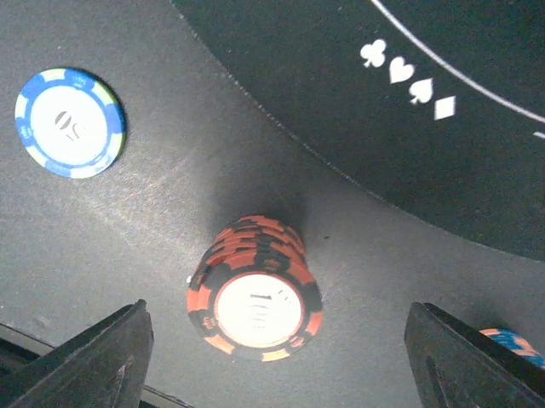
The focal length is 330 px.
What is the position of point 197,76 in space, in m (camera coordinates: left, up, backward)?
(0.026, 0.047, -0.120)

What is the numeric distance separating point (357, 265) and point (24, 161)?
14.1 centimetres

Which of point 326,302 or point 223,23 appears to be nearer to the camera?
point 223,23

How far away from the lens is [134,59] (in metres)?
0.118

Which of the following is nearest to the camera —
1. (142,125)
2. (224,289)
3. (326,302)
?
(224,289)

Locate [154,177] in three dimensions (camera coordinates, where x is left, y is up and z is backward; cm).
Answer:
(4.5, 1.1, -13.2)

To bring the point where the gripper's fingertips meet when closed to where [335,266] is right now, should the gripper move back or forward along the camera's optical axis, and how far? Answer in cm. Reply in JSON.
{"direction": "forward", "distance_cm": 4.6}

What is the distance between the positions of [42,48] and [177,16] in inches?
2.00

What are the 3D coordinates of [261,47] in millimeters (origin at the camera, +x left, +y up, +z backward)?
(3, 55, -115)

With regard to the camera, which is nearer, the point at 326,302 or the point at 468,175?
the point at 468,175

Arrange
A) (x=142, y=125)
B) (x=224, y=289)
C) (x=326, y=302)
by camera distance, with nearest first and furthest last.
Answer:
(x=224, y=289) < (x=142, y=125) < (x=326, y=302)

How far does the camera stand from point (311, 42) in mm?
114

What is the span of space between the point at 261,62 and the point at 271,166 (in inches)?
1.47

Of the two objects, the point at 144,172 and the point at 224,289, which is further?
the point at 144,172

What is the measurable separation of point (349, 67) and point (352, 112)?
1.5 cm

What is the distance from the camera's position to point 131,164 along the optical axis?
130 millimetres

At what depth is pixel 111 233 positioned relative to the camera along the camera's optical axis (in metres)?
0.139

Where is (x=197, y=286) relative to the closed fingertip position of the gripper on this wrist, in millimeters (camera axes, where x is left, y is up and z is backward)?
(25, 8, -10)

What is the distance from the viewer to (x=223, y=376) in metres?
0.160

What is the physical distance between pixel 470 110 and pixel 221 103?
0.090m

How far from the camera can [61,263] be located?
143mm

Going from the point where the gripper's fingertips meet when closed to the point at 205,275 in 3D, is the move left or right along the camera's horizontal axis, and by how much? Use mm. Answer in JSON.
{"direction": "left", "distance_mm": 22}

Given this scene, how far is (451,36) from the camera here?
0.112 metres

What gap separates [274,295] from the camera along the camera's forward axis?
103 mm

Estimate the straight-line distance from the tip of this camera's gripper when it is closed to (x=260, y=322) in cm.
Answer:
1.1

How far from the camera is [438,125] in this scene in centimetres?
12.1

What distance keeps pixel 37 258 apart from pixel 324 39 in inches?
5.79
